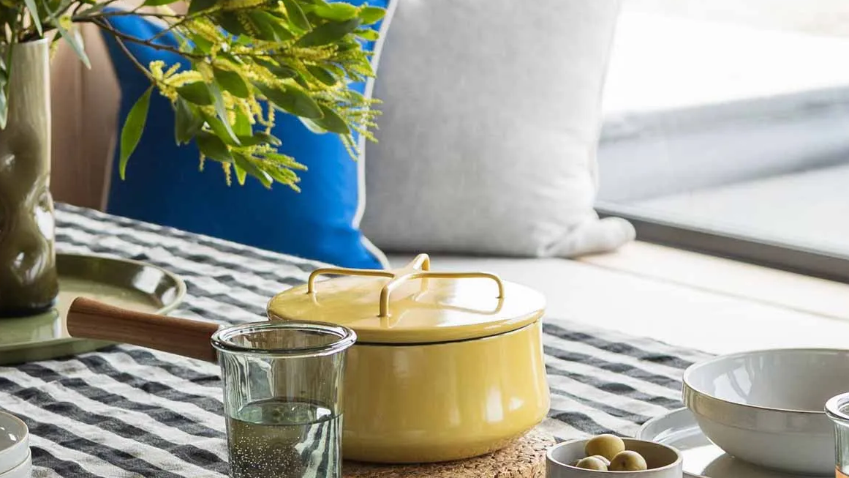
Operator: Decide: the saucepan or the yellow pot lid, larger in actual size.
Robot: The saucepan, in real size.
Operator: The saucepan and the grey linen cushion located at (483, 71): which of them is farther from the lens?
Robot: The grey linen cushion is more distant.
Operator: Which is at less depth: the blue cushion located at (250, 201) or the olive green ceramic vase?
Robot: The olive green ceramic vase is nearer.
